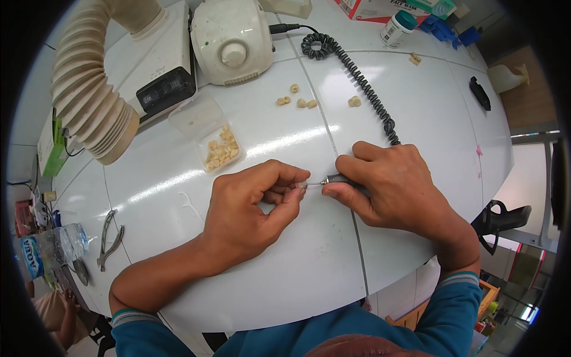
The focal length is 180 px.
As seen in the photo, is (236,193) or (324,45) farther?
(324,45)

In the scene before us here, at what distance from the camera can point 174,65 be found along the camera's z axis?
152 mm

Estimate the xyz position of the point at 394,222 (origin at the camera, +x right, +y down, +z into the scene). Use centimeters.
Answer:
(11.9, 4.1, 17.1)

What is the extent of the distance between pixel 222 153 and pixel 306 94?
138 millimetres

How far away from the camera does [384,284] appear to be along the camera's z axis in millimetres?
254

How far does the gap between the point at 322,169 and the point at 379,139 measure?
0.100 metres

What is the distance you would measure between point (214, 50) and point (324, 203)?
0.240 metres

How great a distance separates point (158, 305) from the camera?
0.195 m

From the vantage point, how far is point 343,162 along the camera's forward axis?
0.661 feet

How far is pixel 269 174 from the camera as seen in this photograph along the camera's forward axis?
0.549 ft

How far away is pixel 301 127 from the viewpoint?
0.757 feet

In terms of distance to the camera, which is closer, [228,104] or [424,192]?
[424,192]

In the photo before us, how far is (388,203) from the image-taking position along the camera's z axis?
0.167 m

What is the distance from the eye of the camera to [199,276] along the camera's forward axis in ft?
0.575

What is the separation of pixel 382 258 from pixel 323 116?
23.7 cm

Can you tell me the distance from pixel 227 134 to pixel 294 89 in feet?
0.355

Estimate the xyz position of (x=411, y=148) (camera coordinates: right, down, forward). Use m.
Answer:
(0.149, -0.043, 0.178)

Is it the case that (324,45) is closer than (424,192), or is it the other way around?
(424,192)

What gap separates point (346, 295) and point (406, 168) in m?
0.218

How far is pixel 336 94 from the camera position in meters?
0.231

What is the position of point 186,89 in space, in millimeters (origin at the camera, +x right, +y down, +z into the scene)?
(-120, -115, 174)
